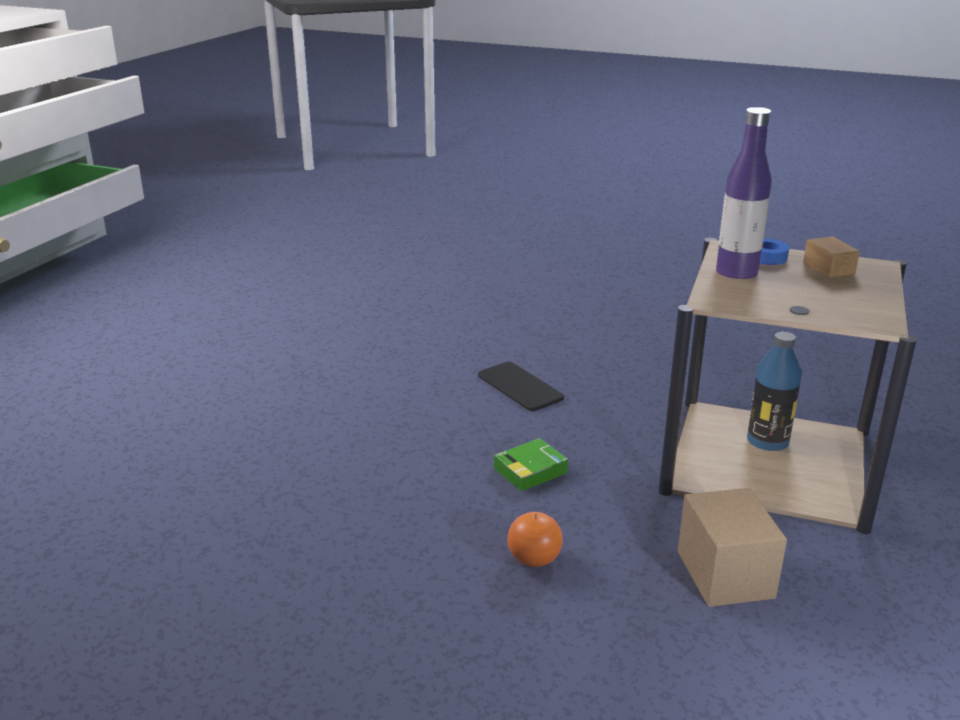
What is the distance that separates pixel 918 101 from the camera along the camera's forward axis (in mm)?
3636

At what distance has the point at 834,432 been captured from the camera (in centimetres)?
156.4

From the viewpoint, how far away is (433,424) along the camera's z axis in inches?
62.85

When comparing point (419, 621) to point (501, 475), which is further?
point (501, 475)

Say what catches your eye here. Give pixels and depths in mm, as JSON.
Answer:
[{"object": "box", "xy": [731, 546], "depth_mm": 1174}]

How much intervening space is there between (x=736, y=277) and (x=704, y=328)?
0.210 m

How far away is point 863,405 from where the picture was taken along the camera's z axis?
1.548 metres

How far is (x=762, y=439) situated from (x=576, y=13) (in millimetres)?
3416

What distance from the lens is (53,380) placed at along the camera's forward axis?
172.4 cm

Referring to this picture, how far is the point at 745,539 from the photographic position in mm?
1183

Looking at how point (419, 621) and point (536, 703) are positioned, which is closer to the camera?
point (536, 703)

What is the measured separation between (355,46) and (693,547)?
12.687 ft

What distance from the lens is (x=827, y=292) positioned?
1338 millimetres

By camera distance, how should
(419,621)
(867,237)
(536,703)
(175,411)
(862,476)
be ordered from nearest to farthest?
(536,703)
(419,621)
(862,476)
(175,411)
(867,237)

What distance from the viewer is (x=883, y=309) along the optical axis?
4.230ft

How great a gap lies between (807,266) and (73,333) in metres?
1.355

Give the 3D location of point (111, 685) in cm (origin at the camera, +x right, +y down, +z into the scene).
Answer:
(-41.6, 36.8, 109.9)

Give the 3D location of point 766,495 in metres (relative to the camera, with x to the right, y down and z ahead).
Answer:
(0.416, 0.197, 1.412)
